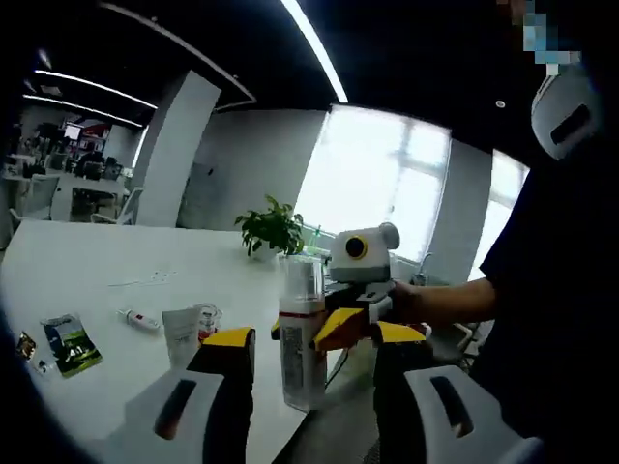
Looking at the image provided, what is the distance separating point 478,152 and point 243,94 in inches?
150.31

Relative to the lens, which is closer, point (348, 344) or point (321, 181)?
point (348, 344)

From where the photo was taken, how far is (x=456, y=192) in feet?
6.632

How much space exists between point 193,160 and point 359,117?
325.4cm

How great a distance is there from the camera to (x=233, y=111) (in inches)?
127.85

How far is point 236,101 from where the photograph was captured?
3126 millimetres

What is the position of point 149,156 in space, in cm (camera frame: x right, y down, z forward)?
(-222.2, -103.3, 195.7)

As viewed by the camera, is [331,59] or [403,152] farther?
[403,152]

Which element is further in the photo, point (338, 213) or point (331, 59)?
point (338, 213)

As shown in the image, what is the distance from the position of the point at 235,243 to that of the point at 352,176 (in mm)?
1753

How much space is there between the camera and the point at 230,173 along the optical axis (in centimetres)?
313.5

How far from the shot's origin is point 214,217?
3.207m

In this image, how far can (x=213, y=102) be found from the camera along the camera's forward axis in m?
2.451

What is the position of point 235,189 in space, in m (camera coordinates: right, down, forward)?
(-1.256, -0.684, 3.076)

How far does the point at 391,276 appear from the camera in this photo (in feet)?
0.767

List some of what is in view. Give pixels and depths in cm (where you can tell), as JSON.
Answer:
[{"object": "potted plant", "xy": [274, 227], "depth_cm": 106.3}, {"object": "white table", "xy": [106, 261]}, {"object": "white tube", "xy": [181, 333], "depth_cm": 19.7}, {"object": "thin tube", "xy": [140, 319]}, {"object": "small pink-capped bottle", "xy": [206, 319], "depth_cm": 24.3}, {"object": "tall bottle", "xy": [302, 372], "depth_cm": 12.3}]

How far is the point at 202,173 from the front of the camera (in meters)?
3.347

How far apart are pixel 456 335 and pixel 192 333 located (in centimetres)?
220.2
